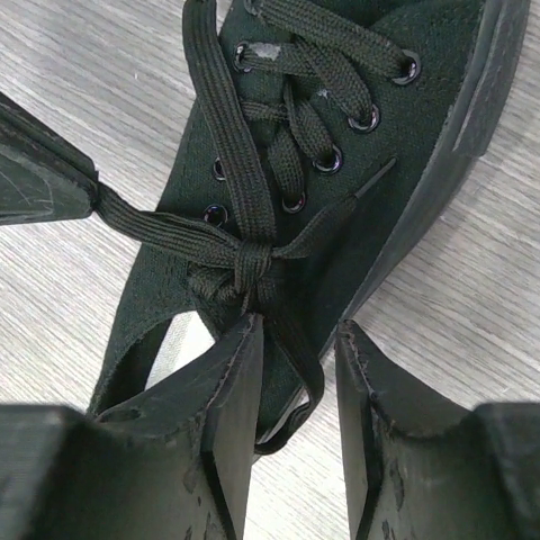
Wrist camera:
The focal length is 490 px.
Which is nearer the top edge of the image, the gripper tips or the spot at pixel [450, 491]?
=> the gripper tips
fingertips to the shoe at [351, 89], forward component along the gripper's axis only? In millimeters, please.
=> 43 mm
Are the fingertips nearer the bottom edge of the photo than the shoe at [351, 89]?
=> yes
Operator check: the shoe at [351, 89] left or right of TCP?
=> right
